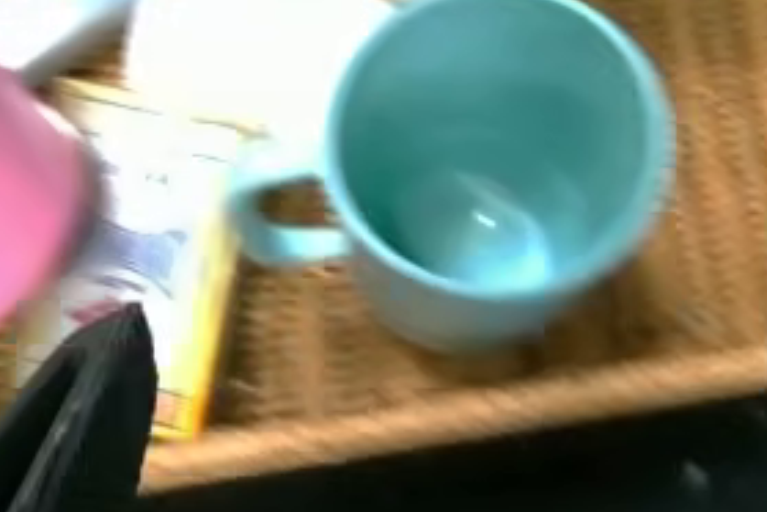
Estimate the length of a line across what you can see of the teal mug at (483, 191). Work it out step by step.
Real span ≈ 7.6 cm
Edges: (352, 59), (583, 291)
Span in pixels = √((583 − 352)² + (291 − 59)²) = 327 px
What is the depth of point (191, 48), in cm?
27.7
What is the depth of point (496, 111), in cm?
25.1
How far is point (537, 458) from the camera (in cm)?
29.5
